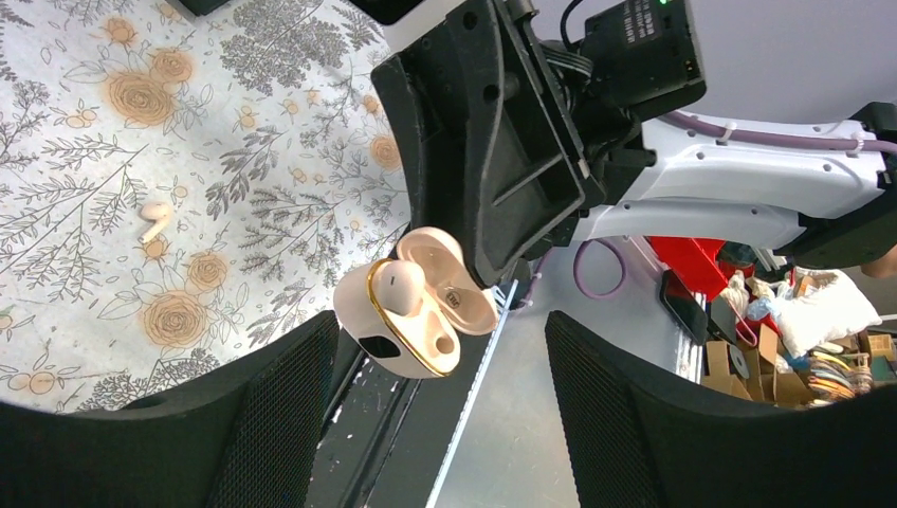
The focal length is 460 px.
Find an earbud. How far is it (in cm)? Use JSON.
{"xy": [400, 283], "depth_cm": 14.9}
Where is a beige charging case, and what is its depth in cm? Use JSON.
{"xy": [413, 344], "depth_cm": 16.5}
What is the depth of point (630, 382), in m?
0.086
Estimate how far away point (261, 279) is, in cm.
36.8
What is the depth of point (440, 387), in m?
0.449
